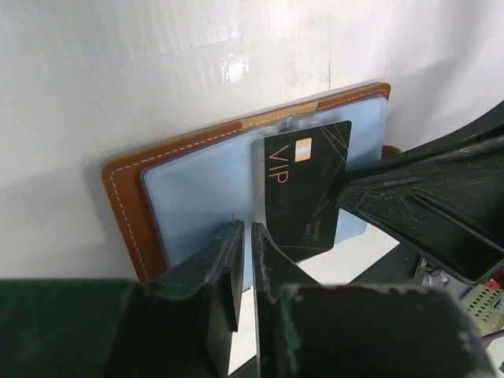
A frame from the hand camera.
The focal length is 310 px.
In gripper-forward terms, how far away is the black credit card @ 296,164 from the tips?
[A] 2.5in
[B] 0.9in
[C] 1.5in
B
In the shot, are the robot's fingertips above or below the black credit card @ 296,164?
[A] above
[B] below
B
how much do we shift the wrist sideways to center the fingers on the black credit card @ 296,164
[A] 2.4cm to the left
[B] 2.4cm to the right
B
